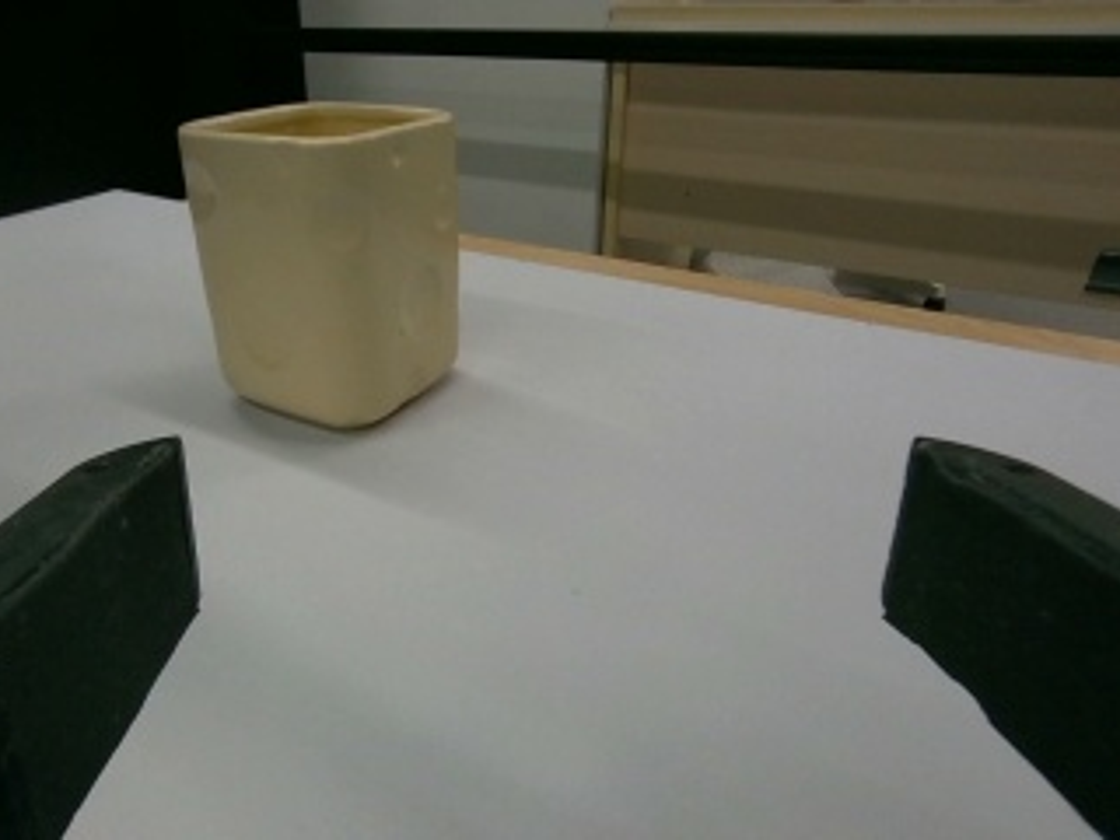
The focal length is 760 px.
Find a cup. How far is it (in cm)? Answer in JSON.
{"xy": [320, 180], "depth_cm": 24.2}
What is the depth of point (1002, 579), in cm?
7.6
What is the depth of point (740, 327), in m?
0.383
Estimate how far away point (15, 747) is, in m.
0.060
